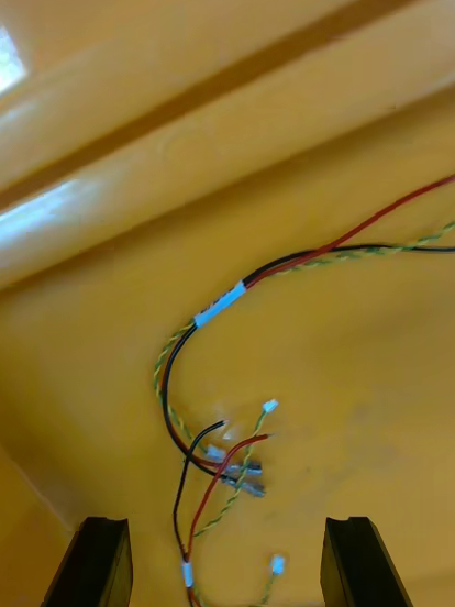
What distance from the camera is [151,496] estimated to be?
20.9cm

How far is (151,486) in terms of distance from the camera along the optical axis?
207mm

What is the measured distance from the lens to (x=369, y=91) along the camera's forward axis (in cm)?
13.6

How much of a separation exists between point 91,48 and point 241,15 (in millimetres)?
47

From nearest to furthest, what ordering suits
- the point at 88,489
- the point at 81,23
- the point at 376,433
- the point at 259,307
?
the point at 81,23
the point at 259,307
the point at 376,433
the point at 88,489

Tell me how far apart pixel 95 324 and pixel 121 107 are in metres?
0.081

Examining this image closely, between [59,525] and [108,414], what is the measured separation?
80 millimetres

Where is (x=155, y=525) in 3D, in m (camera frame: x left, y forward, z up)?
(0.037, 0.218, -0.114)

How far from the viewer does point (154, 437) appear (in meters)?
0.194

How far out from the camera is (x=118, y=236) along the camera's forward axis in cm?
15.9

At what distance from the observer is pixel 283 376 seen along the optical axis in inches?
7.01

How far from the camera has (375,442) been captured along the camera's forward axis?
189 millimetres

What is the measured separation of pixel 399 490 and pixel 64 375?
0.162 meters

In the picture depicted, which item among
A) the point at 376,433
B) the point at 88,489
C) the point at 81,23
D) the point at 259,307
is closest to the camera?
the point at 81,23

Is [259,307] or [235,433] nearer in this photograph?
[259,307]

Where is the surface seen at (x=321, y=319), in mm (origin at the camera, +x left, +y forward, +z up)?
(-36, 167, -6)

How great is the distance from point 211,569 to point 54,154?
8.54 inches

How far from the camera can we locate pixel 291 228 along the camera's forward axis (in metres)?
0.154

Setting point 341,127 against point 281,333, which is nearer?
point 341,127

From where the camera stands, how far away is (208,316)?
0.165 m

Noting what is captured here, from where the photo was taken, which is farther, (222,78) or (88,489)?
(88,489)

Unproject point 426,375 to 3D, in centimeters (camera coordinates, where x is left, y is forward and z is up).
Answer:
(-8.1, 17.5, -2.9)

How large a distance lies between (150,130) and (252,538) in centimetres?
19.6
